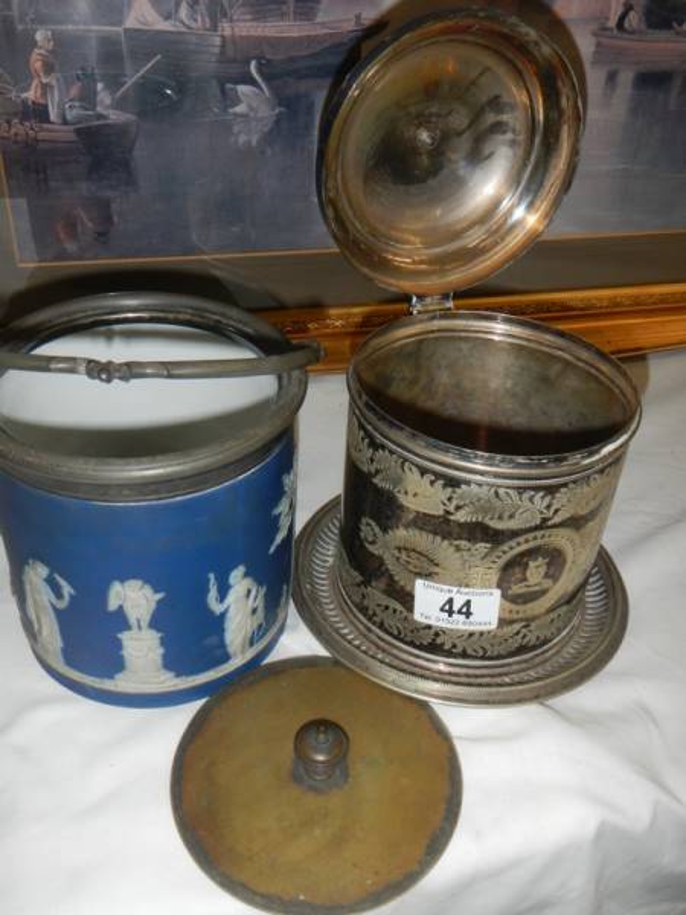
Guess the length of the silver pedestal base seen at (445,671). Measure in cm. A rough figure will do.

Around 16 cm long.

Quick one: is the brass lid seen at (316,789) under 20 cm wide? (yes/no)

yes

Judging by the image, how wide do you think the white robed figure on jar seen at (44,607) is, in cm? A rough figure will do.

Probably around 2 cm.

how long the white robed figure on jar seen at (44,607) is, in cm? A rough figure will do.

Around 5 cm, longest side.

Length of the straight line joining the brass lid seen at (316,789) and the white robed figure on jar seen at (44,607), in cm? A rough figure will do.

Best guess: 15 cm.

